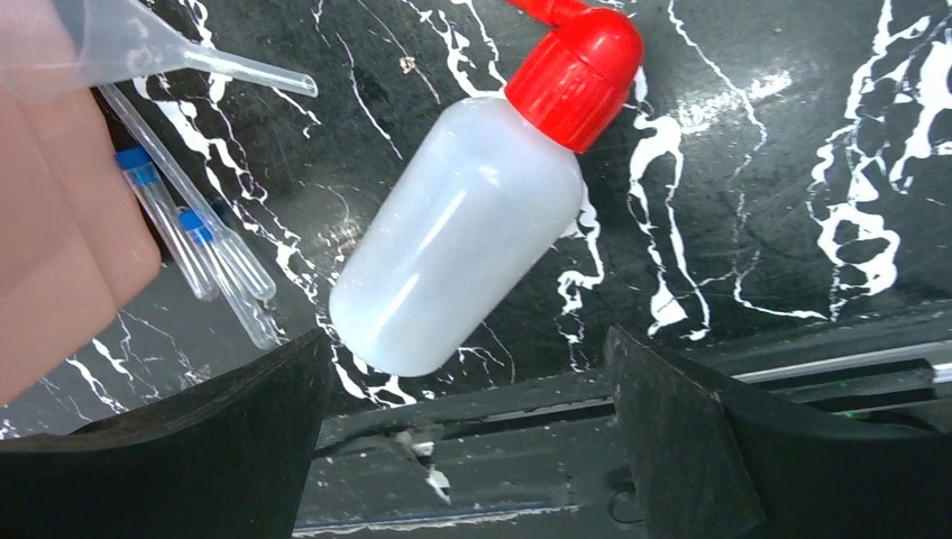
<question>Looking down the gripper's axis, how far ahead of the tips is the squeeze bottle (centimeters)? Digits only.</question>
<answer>3.5</answer>
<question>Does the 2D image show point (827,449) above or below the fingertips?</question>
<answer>below</answer>
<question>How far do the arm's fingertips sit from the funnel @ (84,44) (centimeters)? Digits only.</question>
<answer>20.2</answer>
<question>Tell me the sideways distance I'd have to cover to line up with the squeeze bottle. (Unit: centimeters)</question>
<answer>0.4 right</answer>
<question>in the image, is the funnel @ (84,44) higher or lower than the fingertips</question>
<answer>higher</answer>
